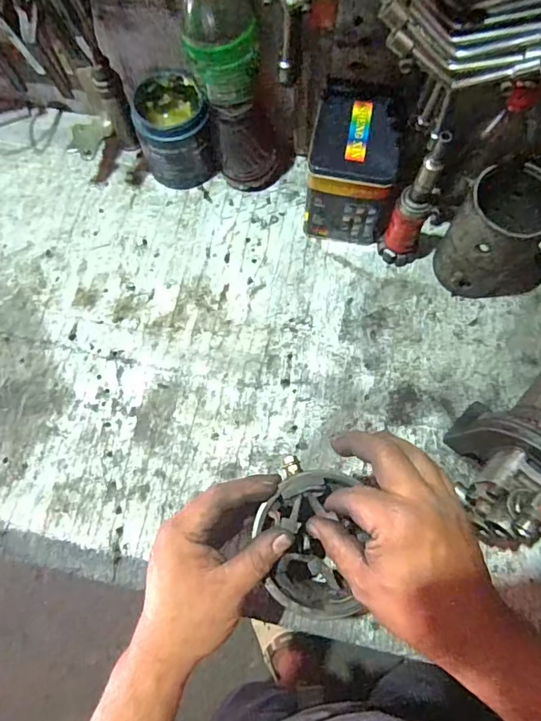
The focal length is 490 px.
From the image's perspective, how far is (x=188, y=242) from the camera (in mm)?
642

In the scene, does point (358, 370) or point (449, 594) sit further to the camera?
point (358, 370)

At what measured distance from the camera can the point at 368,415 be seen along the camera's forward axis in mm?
566

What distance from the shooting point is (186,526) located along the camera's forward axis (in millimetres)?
365

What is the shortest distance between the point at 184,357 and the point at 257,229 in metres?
0.196

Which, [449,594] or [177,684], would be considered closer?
[449,594]

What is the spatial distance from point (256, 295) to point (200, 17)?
0.282 metres

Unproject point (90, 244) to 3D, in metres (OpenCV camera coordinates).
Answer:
(-0.234, -0.150, 0.646)

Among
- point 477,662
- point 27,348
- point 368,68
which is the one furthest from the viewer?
point 27,348

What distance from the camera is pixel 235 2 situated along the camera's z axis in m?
0.466

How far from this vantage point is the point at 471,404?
0.566m

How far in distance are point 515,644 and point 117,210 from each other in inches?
24.76

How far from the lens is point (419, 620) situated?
30.1 cm

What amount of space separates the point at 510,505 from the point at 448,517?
12.9cm

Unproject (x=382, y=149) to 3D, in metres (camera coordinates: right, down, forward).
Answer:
(0.120, -0.224, 0.533)

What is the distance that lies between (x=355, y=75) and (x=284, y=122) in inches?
4.47

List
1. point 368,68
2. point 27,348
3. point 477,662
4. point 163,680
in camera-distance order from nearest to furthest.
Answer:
1. point 477,662
2. point 163,680
3. point 368,68
4. point 27,348

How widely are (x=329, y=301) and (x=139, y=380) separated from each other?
0.816ft

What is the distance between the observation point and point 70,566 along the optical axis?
1.689 ft

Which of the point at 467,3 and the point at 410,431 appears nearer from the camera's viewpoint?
the point at 467,3

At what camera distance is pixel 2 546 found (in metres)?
0.527

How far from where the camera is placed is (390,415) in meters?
0.566

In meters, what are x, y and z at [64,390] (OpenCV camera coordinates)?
(-0.242, 0.036, 0.579)
